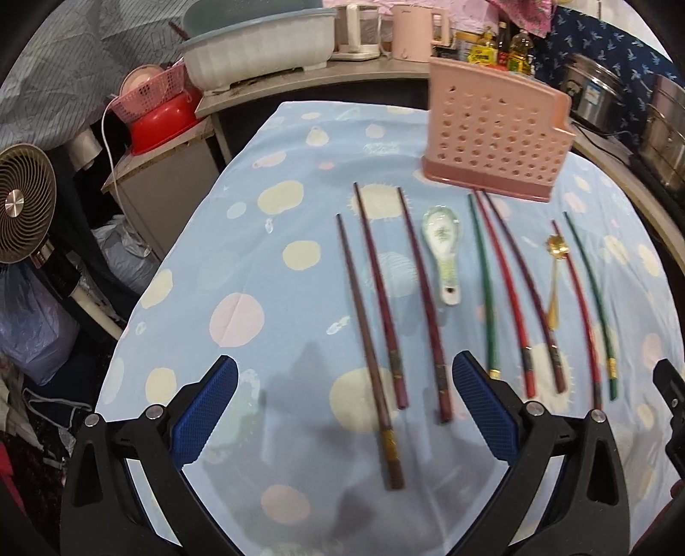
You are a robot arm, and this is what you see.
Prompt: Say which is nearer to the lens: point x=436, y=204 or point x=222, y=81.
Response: Point x=436, y=204.

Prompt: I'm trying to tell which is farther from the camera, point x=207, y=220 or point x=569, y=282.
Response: Point x=207, y=220.

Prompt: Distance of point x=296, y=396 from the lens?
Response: About 16.1 centimeters.

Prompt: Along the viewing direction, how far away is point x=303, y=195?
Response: About 28.2 centimeters.

